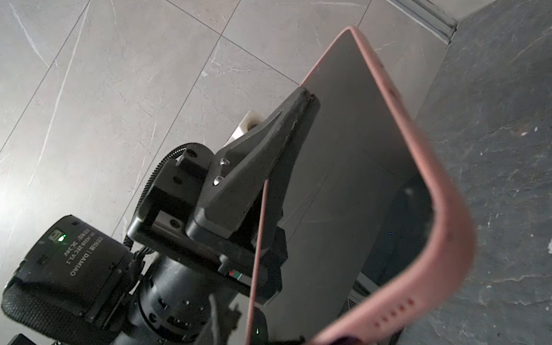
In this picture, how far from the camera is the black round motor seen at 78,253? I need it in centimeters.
20.2 centimeters
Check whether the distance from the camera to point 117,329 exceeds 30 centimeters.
Nope
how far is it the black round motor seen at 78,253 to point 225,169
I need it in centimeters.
10.5 centimeters
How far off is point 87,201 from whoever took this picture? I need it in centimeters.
64.7 centimeters
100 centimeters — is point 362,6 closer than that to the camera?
Yep
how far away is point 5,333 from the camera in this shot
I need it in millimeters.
644 millimeters
